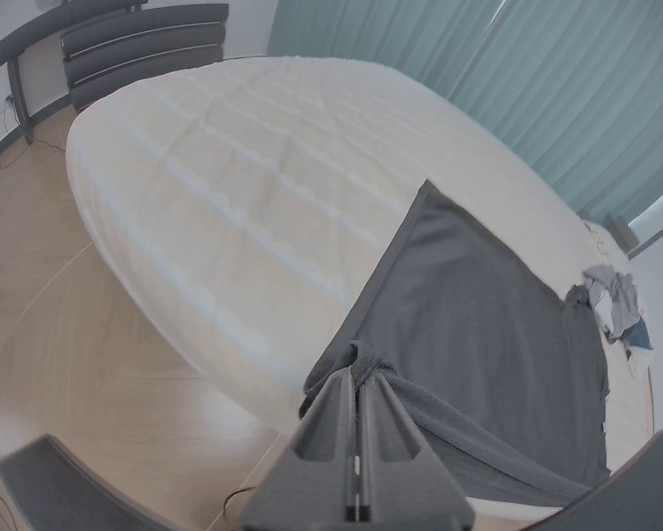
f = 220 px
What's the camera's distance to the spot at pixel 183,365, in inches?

18.8 in.

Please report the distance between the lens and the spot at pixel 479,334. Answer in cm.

20.6 cm.

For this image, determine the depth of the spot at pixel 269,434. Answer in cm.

46.2 cm.

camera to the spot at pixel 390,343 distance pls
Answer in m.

0.175 m.

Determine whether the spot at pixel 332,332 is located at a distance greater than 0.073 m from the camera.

Yes.

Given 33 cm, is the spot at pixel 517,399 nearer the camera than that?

Yes.

